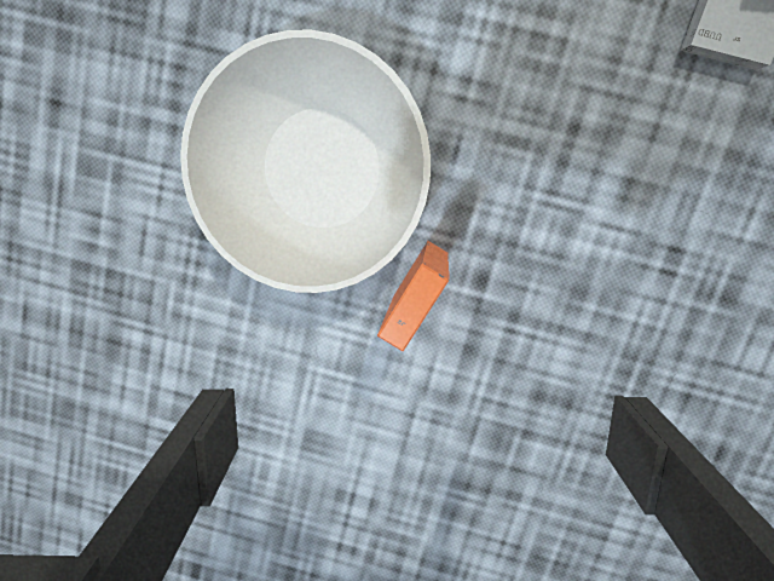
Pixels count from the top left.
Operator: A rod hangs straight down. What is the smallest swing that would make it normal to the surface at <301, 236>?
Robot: around 41°
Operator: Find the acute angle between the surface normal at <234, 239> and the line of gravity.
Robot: around 68°
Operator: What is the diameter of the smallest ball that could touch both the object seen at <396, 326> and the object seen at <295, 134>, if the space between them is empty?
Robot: around 1 cm
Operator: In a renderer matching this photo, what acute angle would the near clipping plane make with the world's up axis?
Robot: around 76°
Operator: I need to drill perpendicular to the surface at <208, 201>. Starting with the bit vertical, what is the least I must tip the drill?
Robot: around 70°
